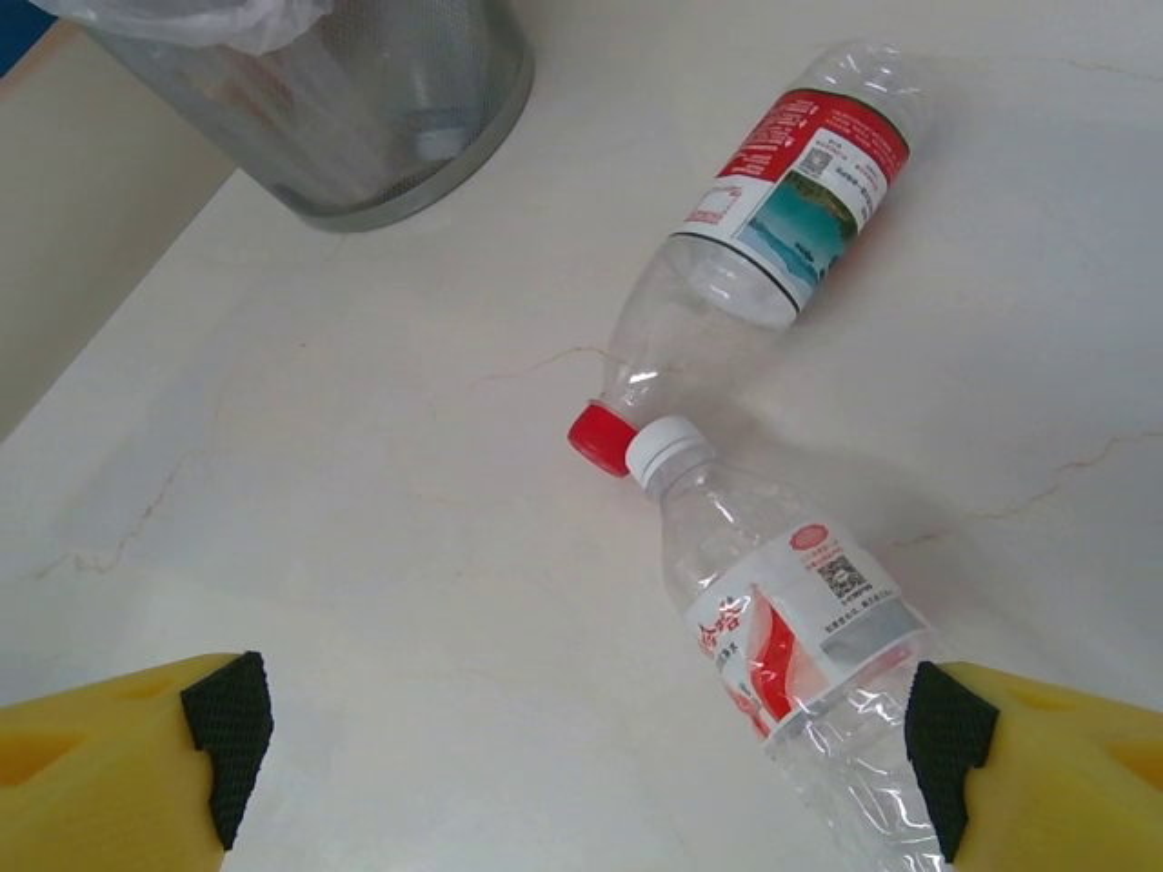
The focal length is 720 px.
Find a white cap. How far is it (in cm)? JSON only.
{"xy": [673, 435], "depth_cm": 28.2}
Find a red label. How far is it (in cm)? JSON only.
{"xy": [802, 113], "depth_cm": 31.2}
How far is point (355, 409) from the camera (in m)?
0.417
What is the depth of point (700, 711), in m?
0.274
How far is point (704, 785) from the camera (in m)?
0.262
